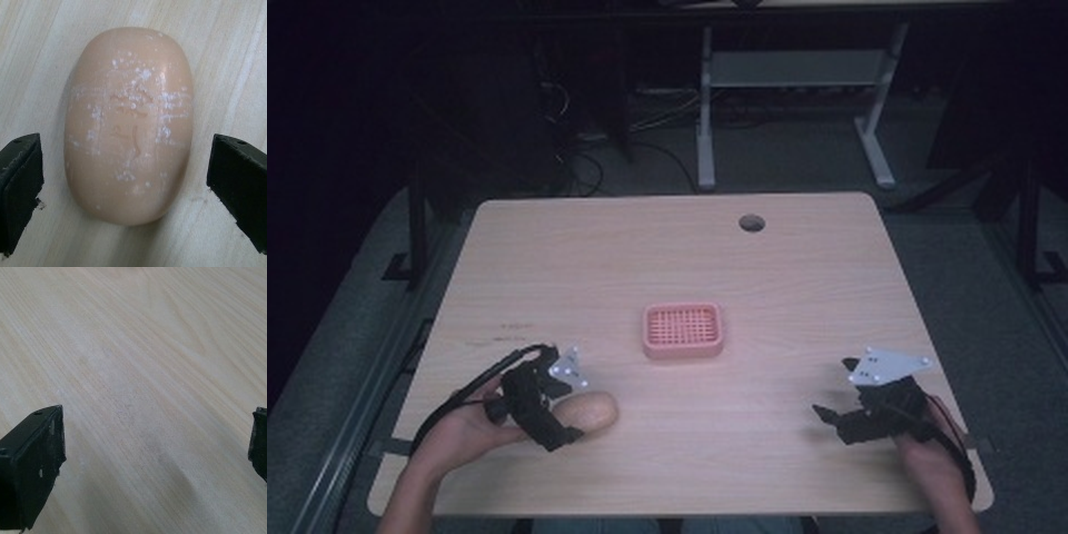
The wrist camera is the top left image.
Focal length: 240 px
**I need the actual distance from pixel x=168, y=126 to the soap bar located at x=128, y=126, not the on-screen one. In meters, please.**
0.017 meters

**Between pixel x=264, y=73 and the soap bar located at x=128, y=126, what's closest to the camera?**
the soap bar located at x=128, y=126

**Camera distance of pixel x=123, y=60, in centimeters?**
10.4 centimeters

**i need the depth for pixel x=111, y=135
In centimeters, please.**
10.2 centimeters

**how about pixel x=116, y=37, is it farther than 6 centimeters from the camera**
yep

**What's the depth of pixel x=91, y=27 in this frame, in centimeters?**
13.1 centimeters

